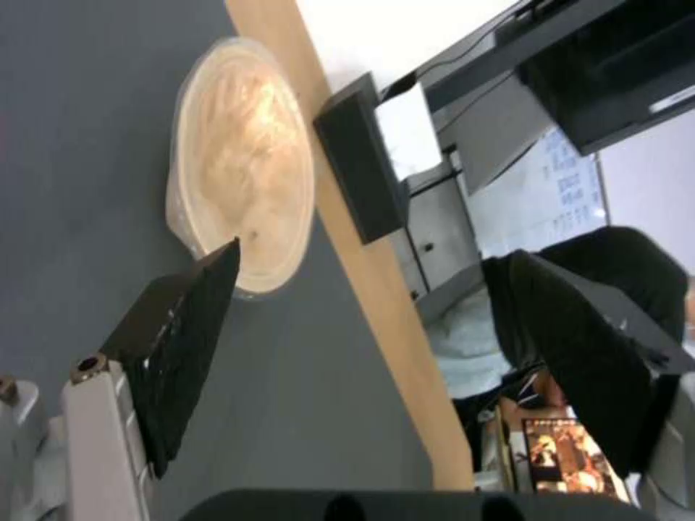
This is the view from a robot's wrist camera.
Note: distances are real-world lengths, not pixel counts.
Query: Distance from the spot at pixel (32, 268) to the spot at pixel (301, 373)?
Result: About 254 mm
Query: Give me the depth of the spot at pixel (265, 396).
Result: About 343 mm
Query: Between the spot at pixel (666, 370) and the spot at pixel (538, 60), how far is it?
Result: About 857 mm
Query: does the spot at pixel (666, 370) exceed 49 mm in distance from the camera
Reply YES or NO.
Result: YES
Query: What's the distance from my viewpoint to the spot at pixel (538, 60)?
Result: About 769 mm
